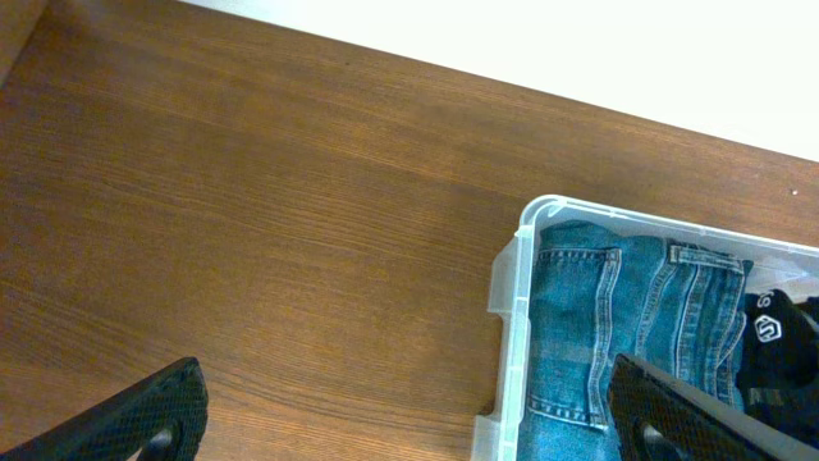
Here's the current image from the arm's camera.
**Fingertips to the blue jeans at (637, 295): how far?
(A) 12.2 inches
(B) 8.5 inches**
A

**find the forward offset of the container at (786, 261) from the fingertips along the tool axis
(A) 5.9 inches
(B) 9.5 inches**
B

**From the jaws, how far left or right is the container at (786, 261)?
(A) left: 12.9 inches
(B) right: 12.9 inches**
B

